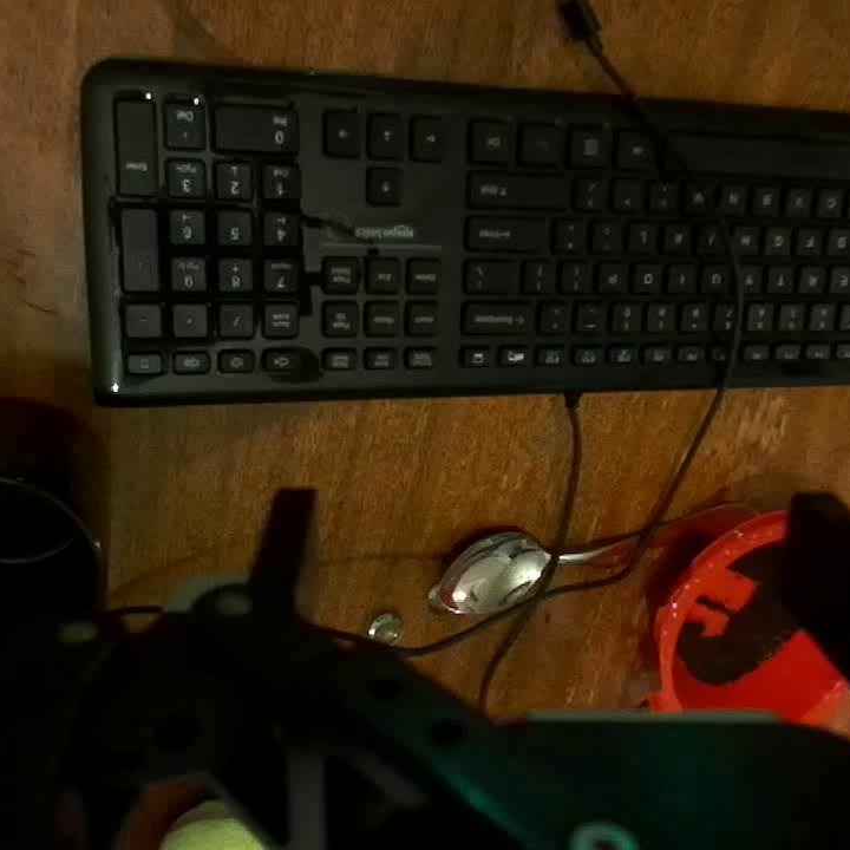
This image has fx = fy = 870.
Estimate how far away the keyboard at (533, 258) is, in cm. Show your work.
Real span ≈ 13.6 cm
Edges: (533, 91), (533, 392)
Apparent span = 392 − 91 = 301 px
Distance = focal length × real span / apparent span = 870 × 13.6 / 301 = 39.3 cm
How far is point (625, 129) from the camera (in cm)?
39.8
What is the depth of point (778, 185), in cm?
42.6
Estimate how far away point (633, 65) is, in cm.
40.3
